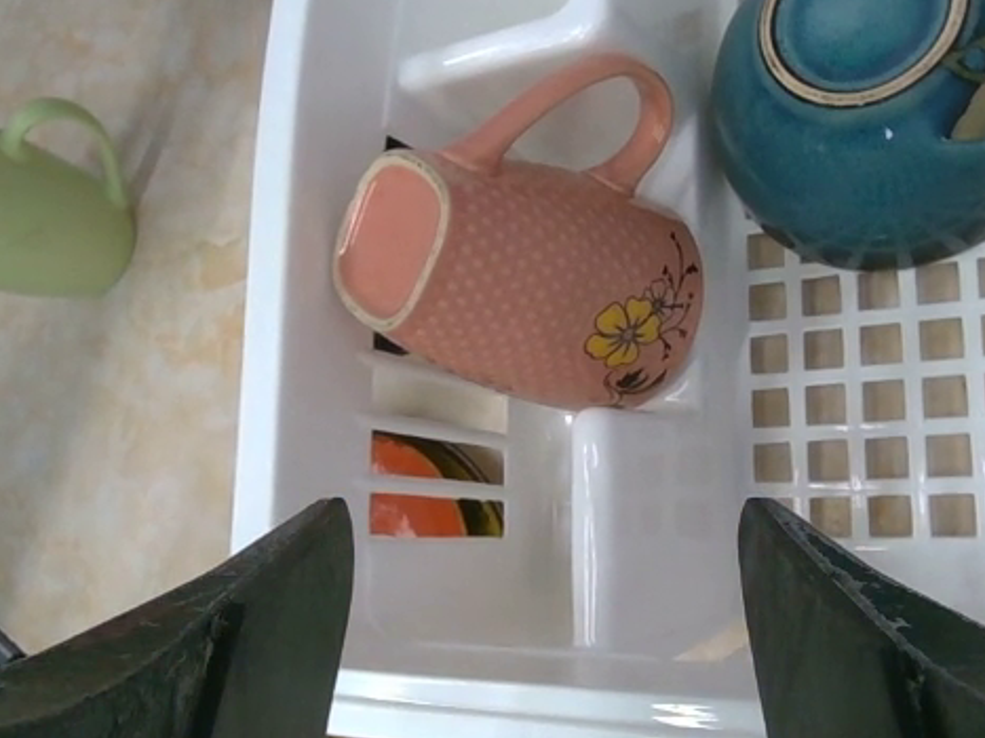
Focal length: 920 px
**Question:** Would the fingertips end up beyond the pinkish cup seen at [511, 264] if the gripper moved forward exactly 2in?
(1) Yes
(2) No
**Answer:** 2

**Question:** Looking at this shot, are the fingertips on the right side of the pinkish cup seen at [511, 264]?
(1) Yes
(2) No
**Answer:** 1

